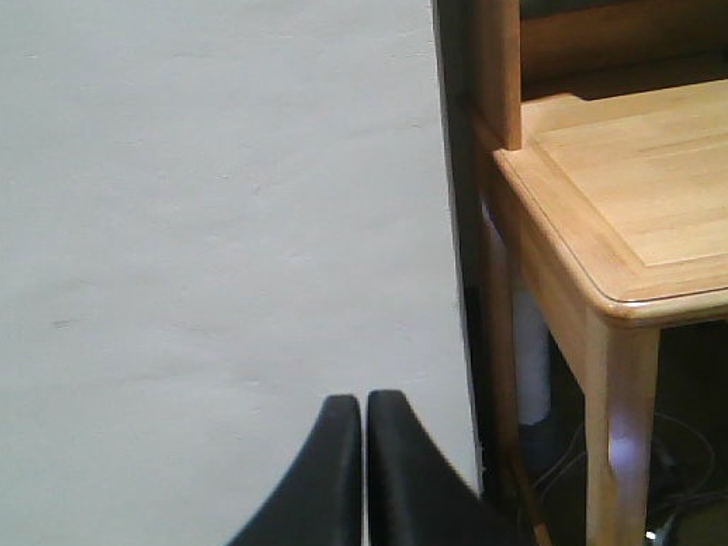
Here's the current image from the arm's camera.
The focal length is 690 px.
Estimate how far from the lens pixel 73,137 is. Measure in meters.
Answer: Around 0.695 m.
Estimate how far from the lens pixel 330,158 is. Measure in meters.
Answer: Around 0.723 m.
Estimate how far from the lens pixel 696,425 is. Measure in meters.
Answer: Around 1.378 m.
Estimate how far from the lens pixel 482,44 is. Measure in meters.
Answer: Around 0.749 m.
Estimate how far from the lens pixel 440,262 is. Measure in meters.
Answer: Around 0.793 m.
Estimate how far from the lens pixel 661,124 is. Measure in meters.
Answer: Around 0.732 m.
